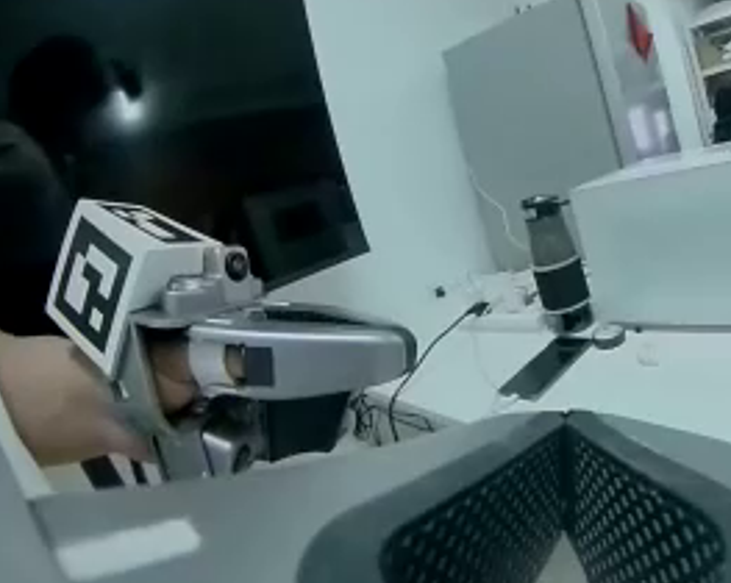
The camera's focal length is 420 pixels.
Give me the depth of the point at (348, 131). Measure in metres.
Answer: About 1.149 m.
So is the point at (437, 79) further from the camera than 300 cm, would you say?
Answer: No.
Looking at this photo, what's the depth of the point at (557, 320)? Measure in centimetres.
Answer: About 70.0 cm.
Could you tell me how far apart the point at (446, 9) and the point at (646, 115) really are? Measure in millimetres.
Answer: About 796 mm.
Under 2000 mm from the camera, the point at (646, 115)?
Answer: Yes.
